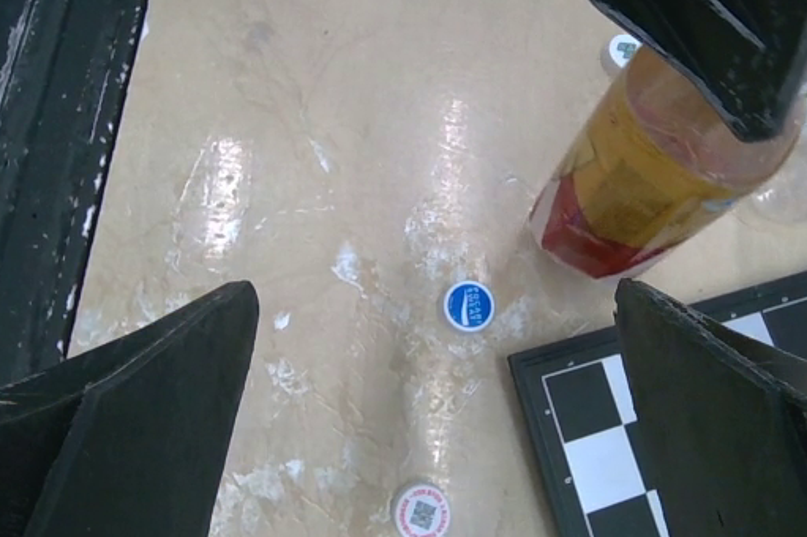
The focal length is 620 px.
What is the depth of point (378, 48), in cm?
40.4
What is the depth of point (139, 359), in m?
0.10
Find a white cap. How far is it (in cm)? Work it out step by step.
Location: (422, 518)
Opposite edges: (394, 514), (449, 514)
Span in pixels = 449 − 394 = 55 px
Real span ≈ 2.8 cm
Distance = focal length × real span ÷ span in pixels = 620 × 2.8 ÷ 55 = 31.6 cm
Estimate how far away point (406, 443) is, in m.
0.33
